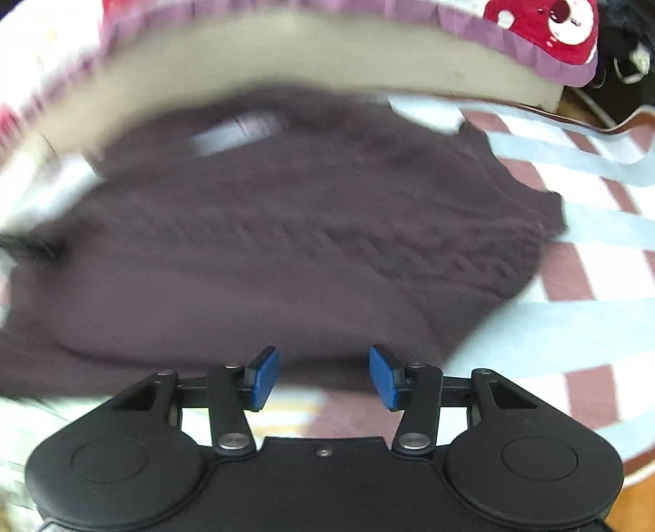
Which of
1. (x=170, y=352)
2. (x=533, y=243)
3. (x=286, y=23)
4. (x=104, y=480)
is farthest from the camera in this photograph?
(x=286, y=23)

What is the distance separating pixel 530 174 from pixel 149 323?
0.390 meters

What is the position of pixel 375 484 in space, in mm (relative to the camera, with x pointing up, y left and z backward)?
(-36, -9, -43)

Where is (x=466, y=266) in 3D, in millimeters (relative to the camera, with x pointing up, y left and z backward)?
(7, -107, -209)

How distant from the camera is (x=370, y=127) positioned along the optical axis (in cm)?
28.6

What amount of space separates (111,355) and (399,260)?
0.697 feet

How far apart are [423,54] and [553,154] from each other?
0.241 m

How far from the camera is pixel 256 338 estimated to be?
167 millimetres

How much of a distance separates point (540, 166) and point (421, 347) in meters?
0.293

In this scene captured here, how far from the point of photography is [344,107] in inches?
11.83

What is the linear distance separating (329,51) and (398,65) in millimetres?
107

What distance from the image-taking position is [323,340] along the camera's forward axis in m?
0.168

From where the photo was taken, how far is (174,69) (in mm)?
367

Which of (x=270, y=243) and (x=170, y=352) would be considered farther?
(x=270, y=243)

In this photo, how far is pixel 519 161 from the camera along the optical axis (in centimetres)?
28.7

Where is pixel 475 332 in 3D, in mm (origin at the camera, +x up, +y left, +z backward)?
(-40, -107, -191)

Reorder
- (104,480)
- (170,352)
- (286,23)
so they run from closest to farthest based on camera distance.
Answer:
(104,480) → (170,352) → (286,23)

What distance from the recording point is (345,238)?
0.755 feet

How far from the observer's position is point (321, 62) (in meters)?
0.381

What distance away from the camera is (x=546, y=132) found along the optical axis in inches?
12.79

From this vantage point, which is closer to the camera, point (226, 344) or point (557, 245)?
point (226, 344)

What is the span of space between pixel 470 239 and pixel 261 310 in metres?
0.168

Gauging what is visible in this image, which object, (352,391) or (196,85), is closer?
(352,391)
